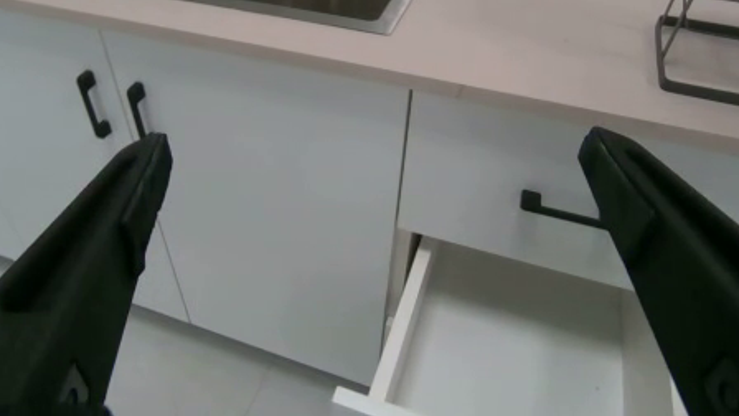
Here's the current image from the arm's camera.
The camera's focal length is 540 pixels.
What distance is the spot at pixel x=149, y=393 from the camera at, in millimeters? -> approximately 1001 mm
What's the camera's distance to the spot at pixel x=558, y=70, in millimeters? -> approximately 532 mm
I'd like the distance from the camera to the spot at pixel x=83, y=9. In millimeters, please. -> approximately 580 mm
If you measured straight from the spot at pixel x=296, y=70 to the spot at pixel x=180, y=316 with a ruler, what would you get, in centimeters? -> approximately 62.2 cm
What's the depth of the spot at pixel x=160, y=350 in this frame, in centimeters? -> approximately 105.2 cm
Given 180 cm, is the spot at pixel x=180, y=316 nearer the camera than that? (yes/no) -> yes
